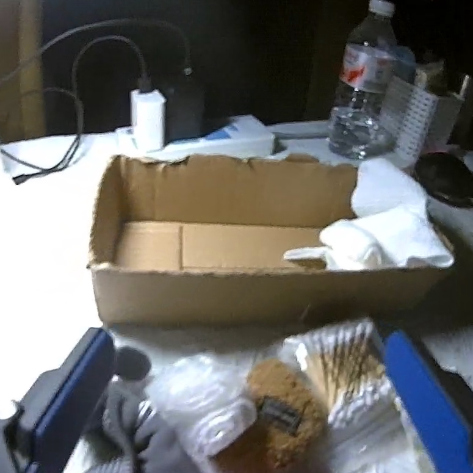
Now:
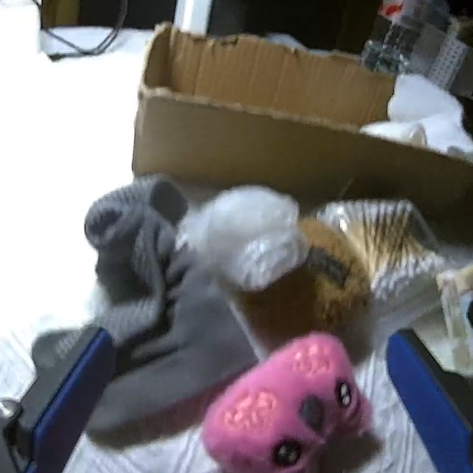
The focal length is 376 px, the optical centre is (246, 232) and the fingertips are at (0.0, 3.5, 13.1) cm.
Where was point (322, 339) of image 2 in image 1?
out of view
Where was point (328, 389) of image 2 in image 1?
out of view
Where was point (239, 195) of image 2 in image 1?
[188, 374]
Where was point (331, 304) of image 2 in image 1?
[283, 453]
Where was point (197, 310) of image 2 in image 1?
[164, 470]
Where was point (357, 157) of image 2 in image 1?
[313, 288]
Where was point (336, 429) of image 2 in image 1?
out of view
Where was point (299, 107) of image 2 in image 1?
[259, 212]
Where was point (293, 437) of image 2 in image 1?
out of view
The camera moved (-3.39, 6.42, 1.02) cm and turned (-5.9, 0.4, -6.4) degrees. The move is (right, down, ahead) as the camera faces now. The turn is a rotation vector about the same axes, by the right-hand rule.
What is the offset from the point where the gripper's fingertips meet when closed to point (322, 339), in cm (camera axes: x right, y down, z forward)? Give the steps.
In image 1: out of view, so can't triangulate
Estimated depth: about 15.9 cm
Right of the camera: about 3.4 cm
Down from the camera: about 4.7 cm
From the fingertips = (right, down, depth) - fingertips = (3.4, 4.7, 15.9) - (0.0, 3.5, 13.1) = (3.4, 1.2, 2.8) cm
Between the fingers? no
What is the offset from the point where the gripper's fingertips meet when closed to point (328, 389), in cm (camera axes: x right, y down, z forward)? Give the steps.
In image 1: out of view, so can't triangulate
Estimated depth: about 13.8 cm
Right of the camera: about 3.2 cm
Down from the camera: about 6.3 cm
From the fingertips = (right, down, depth) - fingertips = (3.2, 6.3, 13.8) - (0.0, 3.5, 13.1) = (3.2, 2.8, 0.7) cm
Between the fingers? no
